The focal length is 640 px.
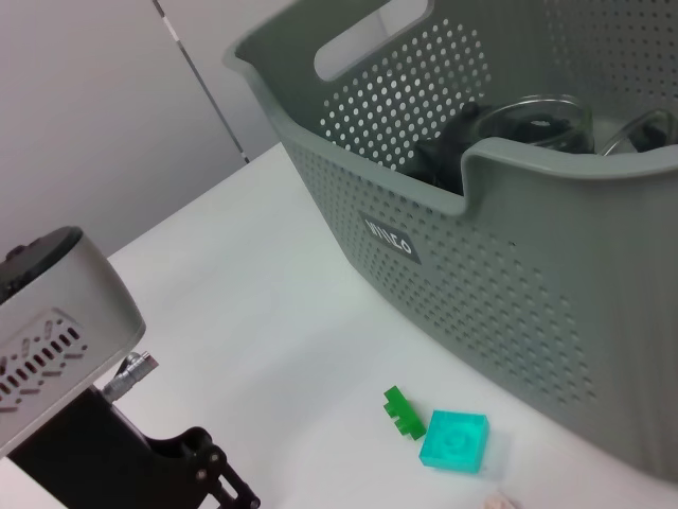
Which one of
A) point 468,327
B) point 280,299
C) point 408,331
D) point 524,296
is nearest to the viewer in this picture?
point 524,296

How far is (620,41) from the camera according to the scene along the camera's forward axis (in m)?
0.482

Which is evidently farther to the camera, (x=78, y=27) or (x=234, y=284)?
(x=78, y=27)

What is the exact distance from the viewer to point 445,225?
291 millimetres

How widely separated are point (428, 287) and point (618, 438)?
0.120 meters

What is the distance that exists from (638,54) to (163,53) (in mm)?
546

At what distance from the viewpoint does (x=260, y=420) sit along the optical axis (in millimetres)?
444

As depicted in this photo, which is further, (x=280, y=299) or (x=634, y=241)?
(x=280, y=299)

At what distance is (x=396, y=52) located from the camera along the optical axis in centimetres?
51.8

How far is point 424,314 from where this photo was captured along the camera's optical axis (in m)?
0.398

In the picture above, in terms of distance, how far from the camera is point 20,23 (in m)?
0.709

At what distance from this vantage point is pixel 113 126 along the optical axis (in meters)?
0.792

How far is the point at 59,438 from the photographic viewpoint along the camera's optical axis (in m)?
0.273

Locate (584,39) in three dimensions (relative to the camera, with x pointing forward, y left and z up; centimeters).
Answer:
(50.6, -18.6, 17.0)

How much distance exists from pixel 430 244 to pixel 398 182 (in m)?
0.042

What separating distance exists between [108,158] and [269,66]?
1.383 ft

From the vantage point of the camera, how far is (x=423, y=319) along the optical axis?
40.8cm

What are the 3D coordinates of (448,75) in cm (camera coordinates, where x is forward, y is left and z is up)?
(54.3, -8.7, 15.3)

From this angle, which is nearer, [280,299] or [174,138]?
[280,299]

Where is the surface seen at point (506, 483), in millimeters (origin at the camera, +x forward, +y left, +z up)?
(340, -85, -118)

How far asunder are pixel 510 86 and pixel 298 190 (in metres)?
0.232

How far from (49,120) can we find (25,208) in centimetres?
11.3

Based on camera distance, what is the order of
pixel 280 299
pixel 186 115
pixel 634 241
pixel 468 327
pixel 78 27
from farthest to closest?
pixel 186 115 → pixel 78 27 → pixel 280 299 → pixel 468 327 → pixel 634 241
